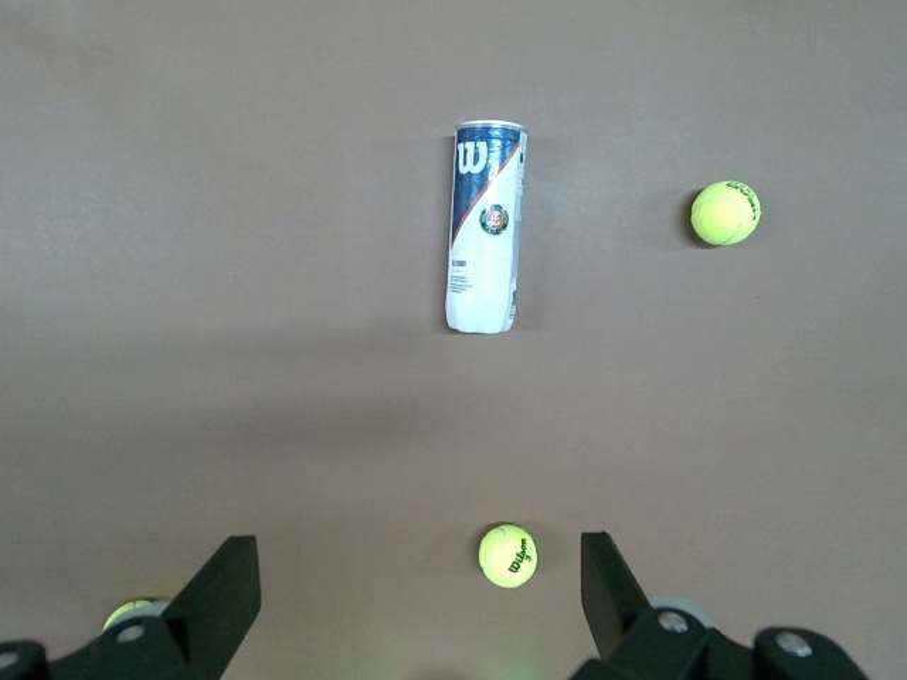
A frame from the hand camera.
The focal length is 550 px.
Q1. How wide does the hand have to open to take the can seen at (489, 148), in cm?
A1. ~7.1 cm.

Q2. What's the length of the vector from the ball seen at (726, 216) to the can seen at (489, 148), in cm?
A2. ~25.5 cm.

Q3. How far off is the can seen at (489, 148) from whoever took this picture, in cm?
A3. ~53.3 cm.

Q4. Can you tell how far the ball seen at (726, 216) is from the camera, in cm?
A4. ~56.3 cm.

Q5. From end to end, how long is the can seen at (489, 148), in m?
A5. ~0.208 m.

